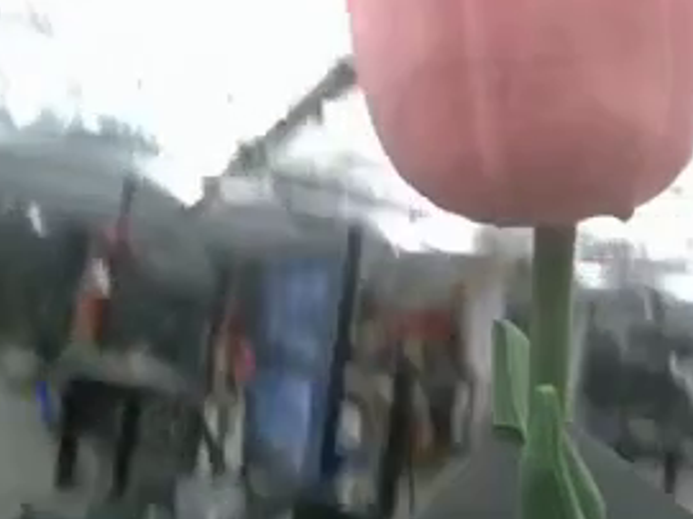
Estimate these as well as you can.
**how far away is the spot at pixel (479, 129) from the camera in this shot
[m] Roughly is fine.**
The camera is 0.08 metres from the spot at pixel (479, 129).

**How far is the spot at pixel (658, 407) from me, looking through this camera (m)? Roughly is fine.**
Approximately 4.73 metres.

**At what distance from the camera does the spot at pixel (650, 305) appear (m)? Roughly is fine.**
It's roughly 4.83 metres from the lens.

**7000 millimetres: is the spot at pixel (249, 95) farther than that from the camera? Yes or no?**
no

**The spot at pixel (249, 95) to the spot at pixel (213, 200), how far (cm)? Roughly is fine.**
Approximately 58 centimetres.

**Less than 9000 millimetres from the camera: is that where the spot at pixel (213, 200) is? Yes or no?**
yes

